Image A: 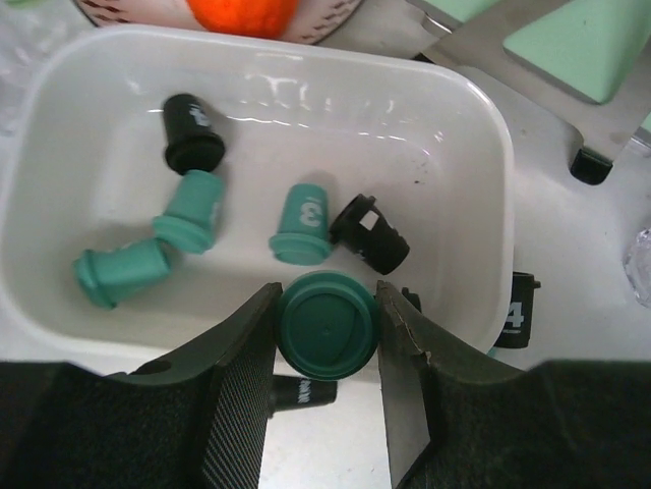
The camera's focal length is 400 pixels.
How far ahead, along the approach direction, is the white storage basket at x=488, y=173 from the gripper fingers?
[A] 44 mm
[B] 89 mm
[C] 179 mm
B
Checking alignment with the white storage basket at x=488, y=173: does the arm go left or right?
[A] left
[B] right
B
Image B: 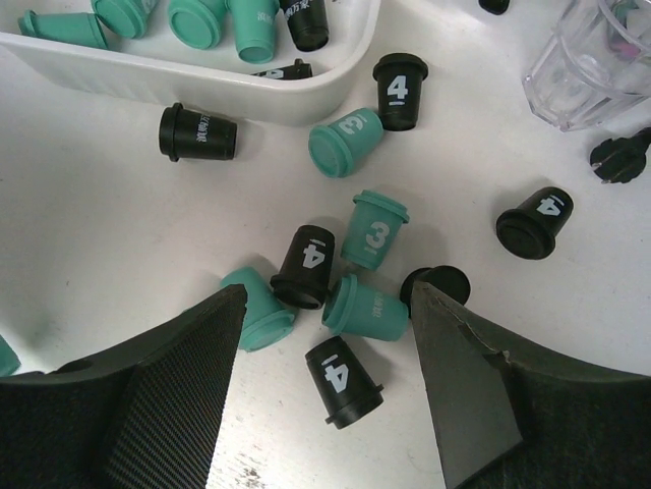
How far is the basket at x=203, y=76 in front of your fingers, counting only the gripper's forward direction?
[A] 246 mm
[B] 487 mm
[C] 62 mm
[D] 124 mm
D
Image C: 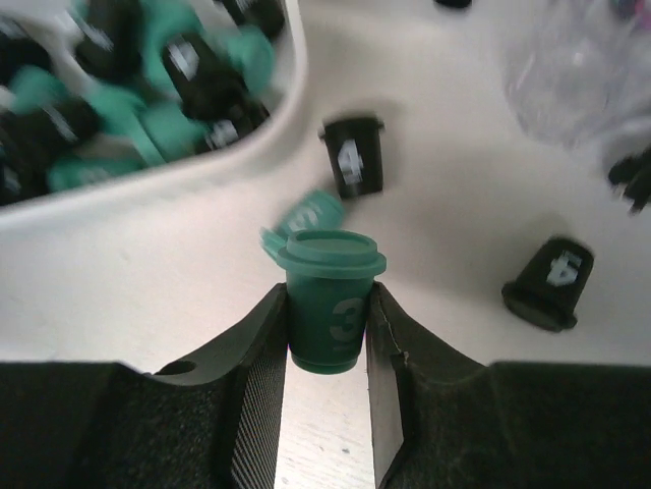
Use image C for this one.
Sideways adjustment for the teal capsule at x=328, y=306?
right: 6 mm
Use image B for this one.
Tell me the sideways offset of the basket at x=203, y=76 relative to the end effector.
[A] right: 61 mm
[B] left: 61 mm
B
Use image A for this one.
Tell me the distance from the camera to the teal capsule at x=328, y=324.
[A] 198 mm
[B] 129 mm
B
